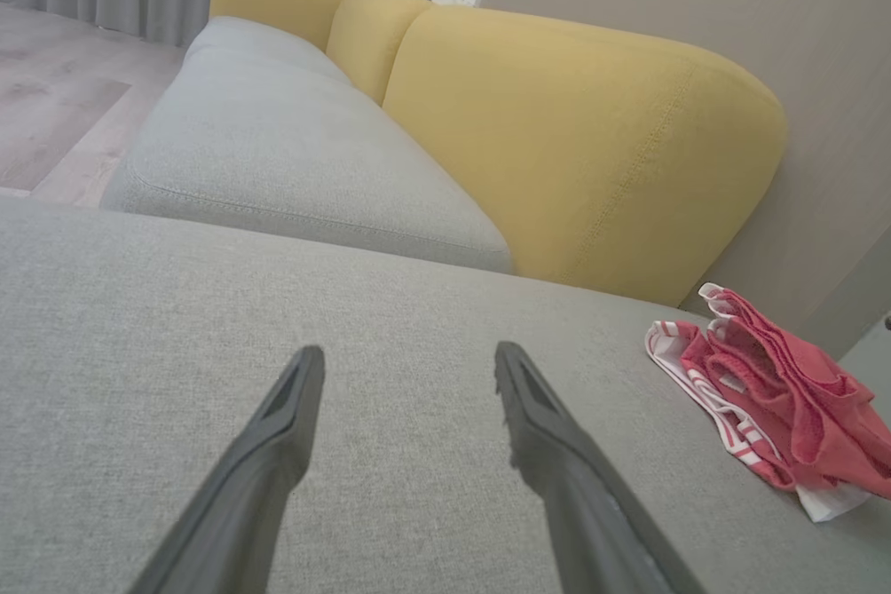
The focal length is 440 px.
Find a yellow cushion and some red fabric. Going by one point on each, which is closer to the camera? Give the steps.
Yellow cushion: pixel (605, 133), depth ≈ 60.3 cm
Red fabric: pixel (802, 397), depth ≈ 28.0 cm
Compare the depths: 28.0 < 60.3
Closer to the camera: red fabric
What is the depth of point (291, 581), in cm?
15.1
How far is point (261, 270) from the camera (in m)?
0.310
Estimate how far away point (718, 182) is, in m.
0.606
